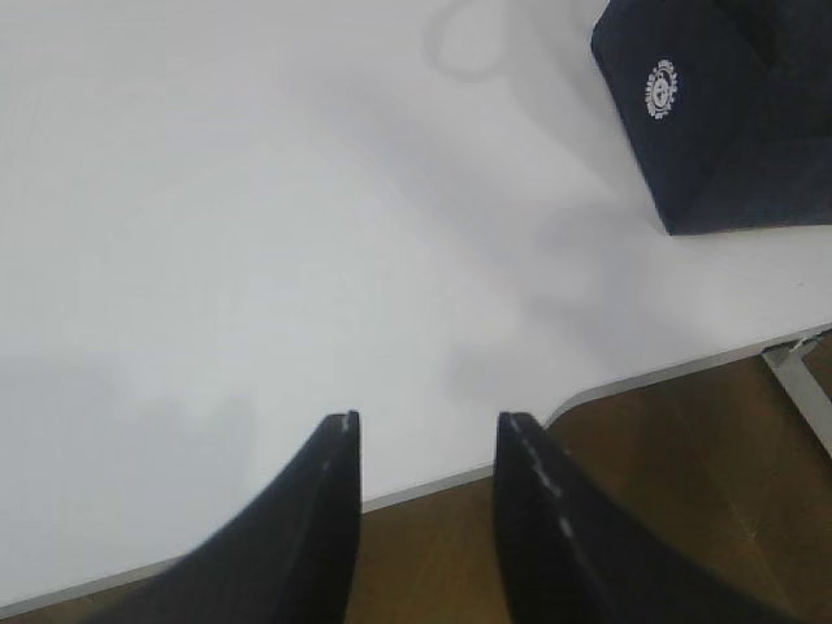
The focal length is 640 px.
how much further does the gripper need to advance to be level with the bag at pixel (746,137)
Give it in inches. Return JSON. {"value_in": 10.1}
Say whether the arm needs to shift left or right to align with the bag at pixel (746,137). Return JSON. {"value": "right"}
